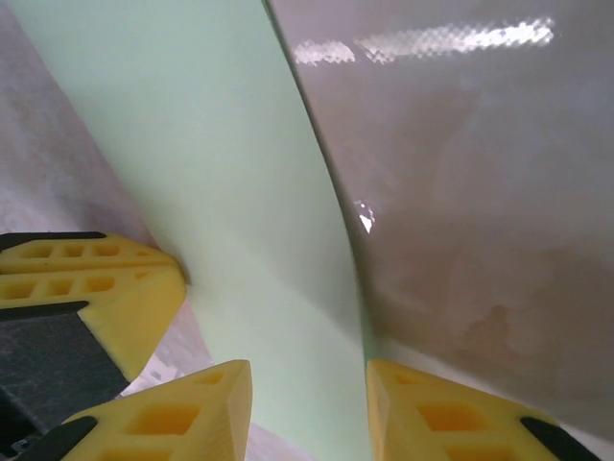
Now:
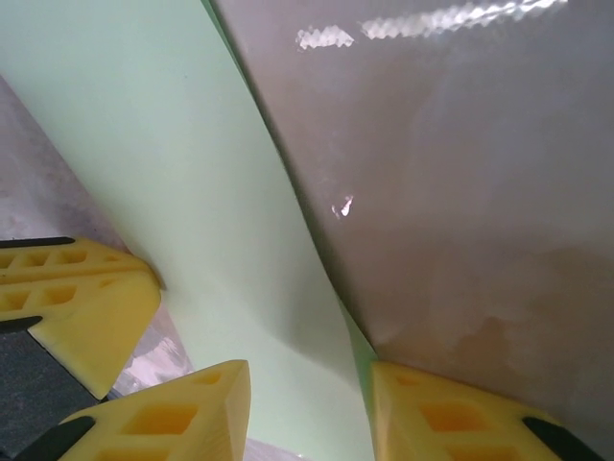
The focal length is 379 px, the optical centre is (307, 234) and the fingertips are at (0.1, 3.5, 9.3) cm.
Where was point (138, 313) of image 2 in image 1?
[168, 304]
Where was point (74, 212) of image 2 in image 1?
[102, 210]
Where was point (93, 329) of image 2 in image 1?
[132, 315]
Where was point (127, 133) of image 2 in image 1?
[176, 137]
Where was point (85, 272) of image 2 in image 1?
[120, 264]
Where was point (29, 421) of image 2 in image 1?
[66, 399]
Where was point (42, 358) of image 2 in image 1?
[86, 340]
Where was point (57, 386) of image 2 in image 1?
[95, 367]
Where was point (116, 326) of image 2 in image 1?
[150, 313]
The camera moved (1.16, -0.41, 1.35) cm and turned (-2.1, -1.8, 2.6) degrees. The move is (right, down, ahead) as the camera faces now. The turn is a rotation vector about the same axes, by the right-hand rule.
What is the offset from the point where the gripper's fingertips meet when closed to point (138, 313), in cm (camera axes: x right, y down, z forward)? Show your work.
Same point in image 1: (168, 304)
Lens distortion: small
Corrected for the turn = (168, 304) rotated by (2.1, 1.8, -2.6) degrees = (185, 295)
Disparity in x = 185 - 138 = 47 px
Pixels from centre = 185 - 307 = -122 px
Depth = (focal length * move right - pixels from centre * move ahead) / disparity = (379 * 1.16 - (-122) * 1.35) / 47 = (439.64 - (-164.7)) / 47 = 604.34 / 47 = 12.9 cm
Right of the camera = (x - centre x) * depth / focal length = (138 - 307) * 12.9 / 379 = -5.8 cm
Down from the camera = (y - centre y) * depth / focal length = (313 - 234) * 12.9 / 379 = 2.7 cm
Offset = (right, down, depth) - fingertips = (-5.8, 2.7, 12.9) - (0.1, 3.5, 9.3) = (-5.9, -0.8, 3.6) cm
Would closing now pinch that exact spot? no
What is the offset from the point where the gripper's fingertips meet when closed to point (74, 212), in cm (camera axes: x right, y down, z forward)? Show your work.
Same point in image 1: (102, 210)
Lens distortion: small
Corrected for the turn = (102, 210) rotated by (2.1, 1.8, -2.6) degrees = (115, 205)
Disparity in x = 115 - 74 = 41 px
Pixels from centre = 115 - 307 = -192 px
Depth = (focal length * move right - pixels from centre * move ahead) / disparity = (379 * 1.16 - (-192) * 1.35) / 41 = (439.64 - (-259.2)) / 41 = 698.84 / 41 = 17.0 cm
Right of the camera = (x - centre x) * depth / focal length = (74 - 307) * 17.0 / 379 = -10.5 cm
Down from the camera = (y - centre y) * depth / focal length = (212 - 234) * 17.0 / 379 = -1.0 cm
Offset = (right, down, depth) - fingertips = (-10.5, -1.0, 17.0) - (0.1, 3.5, 9.3) = (-10.6, -4.5, 7.7) cm
Would closing now pinch that exact spot? no
